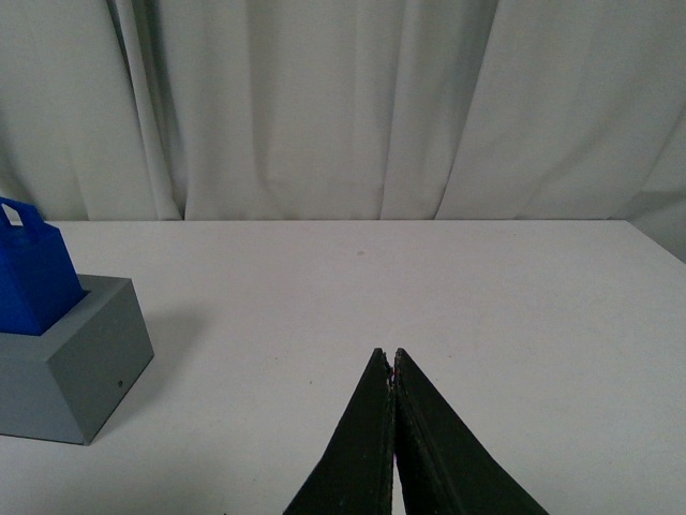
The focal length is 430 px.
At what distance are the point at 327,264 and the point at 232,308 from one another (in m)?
0.12

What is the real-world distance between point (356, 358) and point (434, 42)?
13.32 inches

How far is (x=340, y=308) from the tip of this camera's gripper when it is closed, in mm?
325

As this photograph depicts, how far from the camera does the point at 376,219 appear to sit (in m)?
0.60

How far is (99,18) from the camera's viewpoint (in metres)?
0.44

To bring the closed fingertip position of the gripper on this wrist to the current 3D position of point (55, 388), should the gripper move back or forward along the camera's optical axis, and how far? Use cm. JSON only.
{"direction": "forward", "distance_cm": 15.9}

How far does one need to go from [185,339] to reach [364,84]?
0.33m

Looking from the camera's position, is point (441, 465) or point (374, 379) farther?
point (374, 379)

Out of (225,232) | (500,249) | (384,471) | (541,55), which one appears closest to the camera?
(384,471)

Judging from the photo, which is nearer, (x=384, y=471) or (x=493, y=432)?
(x=384, y=471)

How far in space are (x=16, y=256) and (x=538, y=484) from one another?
13.62 inches

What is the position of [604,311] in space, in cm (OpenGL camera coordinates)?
(26.0, -4.9, -42.3)

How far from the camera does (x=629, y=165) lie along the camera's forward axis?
1.752 ft

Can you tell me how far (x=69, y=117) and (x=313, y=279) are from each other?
1.146ft

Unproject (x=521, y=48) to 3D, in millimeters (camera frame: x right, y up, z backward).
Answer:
(186, 224, -443)

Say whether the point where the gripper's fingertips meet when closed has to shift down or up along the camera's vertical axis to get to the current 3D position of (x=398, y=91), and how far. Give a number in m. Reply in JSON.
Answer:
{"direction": "up", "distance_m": 0.212}

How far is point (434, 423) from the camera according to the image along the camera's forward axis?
0.07 meters

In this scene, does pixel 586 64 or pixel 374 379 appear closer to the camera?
pixel 374 379

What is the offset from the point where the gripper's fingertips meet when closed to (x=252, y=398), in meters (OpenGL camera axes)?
(-0.078, -0.081, -0.225)

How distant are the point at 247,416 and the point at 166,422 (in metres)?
0.06

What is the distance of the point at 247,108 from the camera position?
496 millimetres

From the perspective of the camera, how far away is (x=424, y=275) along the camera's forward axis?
0.48 meters

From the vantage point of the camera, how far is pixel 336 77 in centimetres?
48.0

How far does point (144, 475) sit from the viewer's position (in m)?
0.27

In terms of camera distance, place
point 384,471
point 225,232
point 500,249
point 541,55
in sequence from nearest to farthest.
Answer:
point 384,471 < point 541,55 < point 500,249 < point 225,232

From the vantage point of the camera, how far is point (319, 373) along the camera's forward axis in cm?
34.9

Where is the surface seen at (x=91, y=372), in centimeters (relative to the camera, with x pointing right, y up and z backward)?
(-17.0, -7.4, -28.6)
